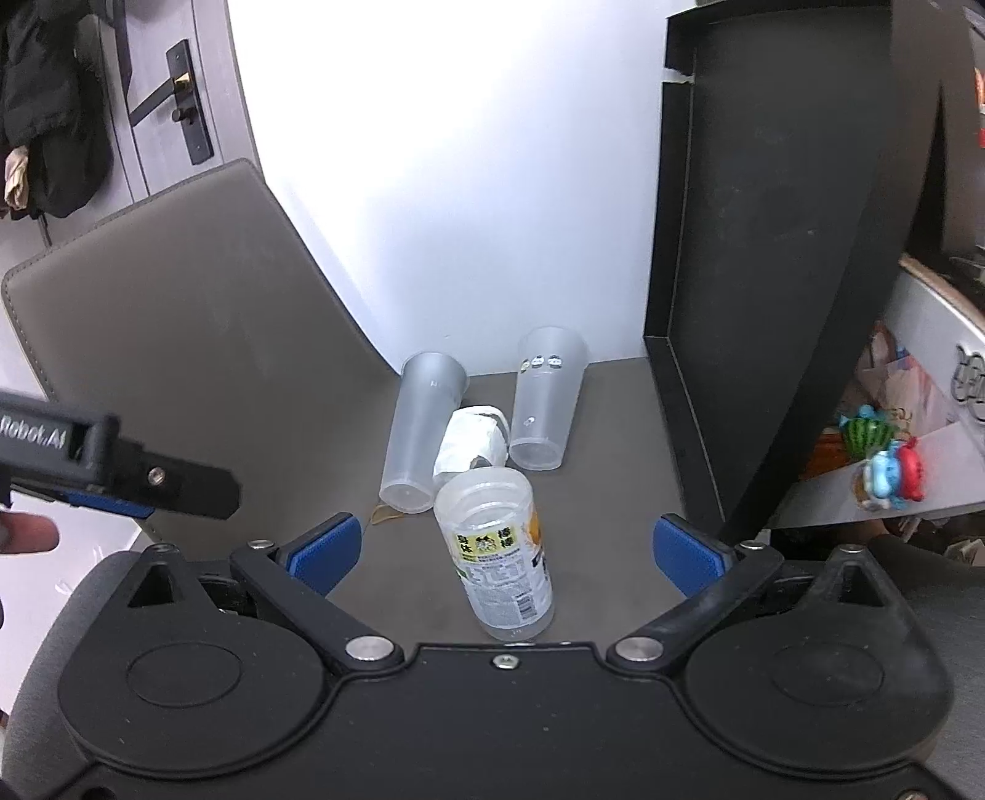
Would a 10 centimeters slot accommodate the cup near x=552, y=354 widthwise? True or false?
True

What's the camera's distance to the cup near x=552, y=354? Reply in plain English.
Depth: 49.1 centimeters.

